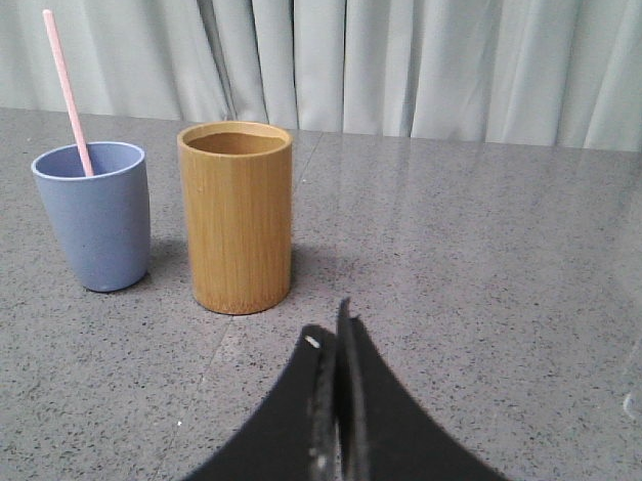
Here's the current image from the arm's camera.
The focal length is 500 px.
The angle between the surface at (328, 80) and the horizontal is 87 degrees.
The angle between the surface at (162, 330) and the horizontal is 0 degrees.
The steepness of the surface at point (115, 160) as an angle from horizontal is 75 degrees.
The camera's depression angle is 30 degrees.
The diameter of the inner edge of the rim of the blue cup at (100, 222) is 2.9 inches.
